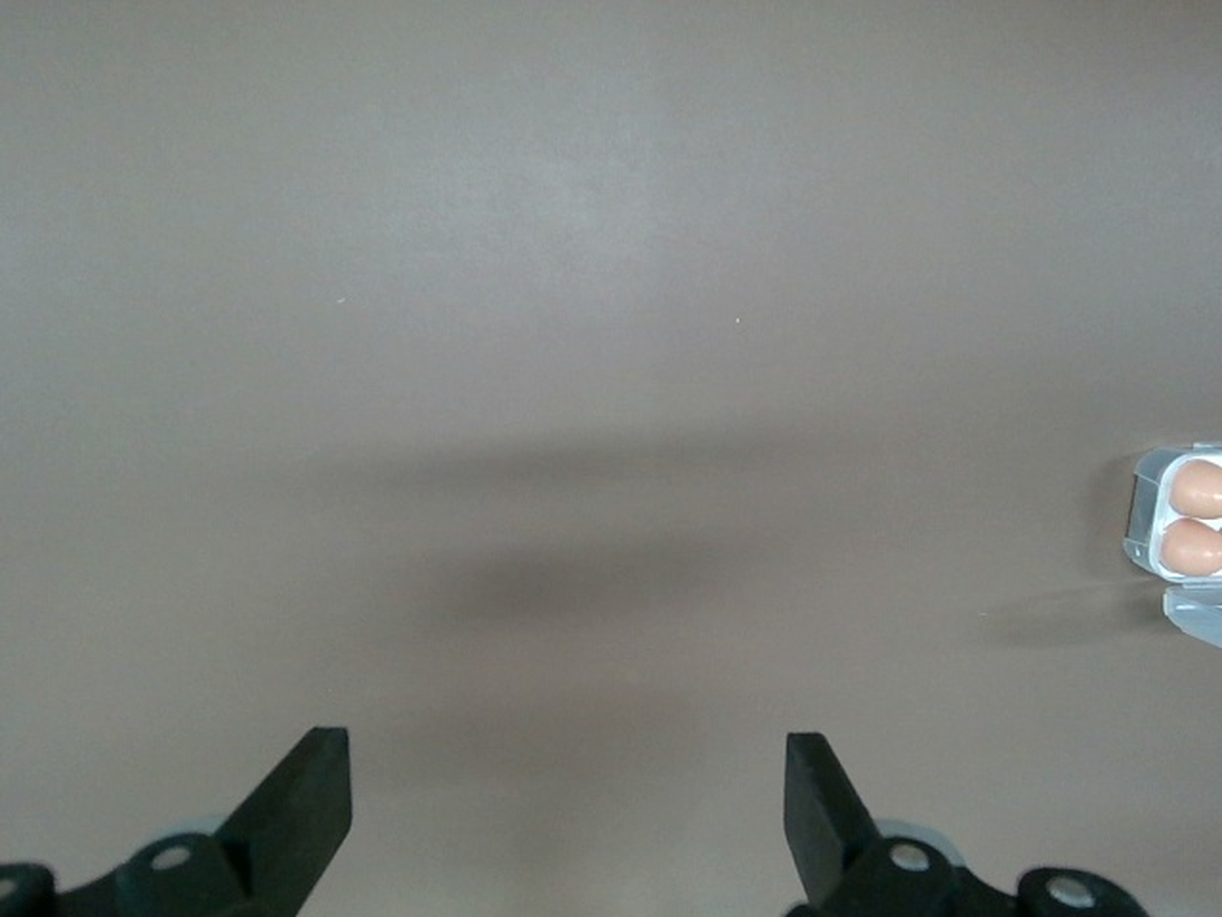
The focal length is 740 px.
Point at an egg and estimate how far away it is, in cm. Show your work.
Pixel: (1190, 553)
Opposite edges: (1190, 518), (1190, 575)
Apparent size = 575 - 518 = 57 px
Actual size ≈ 4.2 cm
Depth = focal length · actual size / apparent size = 740 · 4.2 / 57 = 54.5 cm
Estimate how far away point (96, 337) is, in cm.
50.2
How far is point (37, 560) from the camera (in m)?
0.529
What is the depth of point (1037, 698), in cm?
60.6
